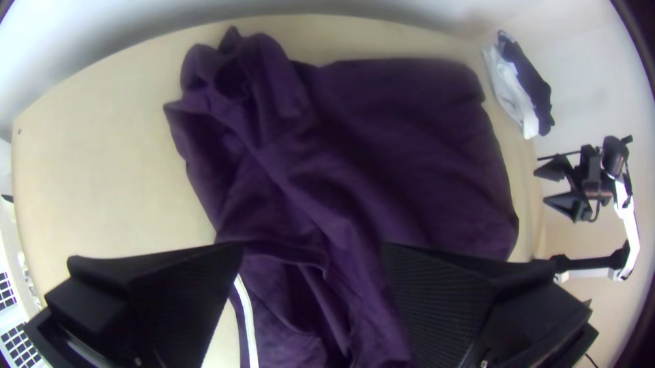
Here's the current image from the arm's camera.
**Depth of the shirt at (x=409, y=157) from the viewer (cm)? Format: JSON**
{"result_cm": 25.7}

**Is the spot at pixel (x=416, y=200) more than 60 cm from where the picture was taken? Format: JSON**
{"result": false}

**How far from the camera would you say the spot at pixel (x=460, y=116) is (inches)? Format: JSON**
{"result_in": 12.6}

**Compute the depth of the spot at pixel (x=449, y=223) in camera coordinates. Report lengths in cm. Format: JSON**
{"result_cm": 27.8}

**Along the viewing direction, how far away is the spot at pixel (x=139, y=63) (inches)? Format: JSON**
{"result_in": 6.9}

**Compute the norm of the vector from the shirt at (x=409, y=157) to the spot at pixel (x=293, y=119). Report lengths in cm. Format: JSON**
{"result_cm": 14.7}

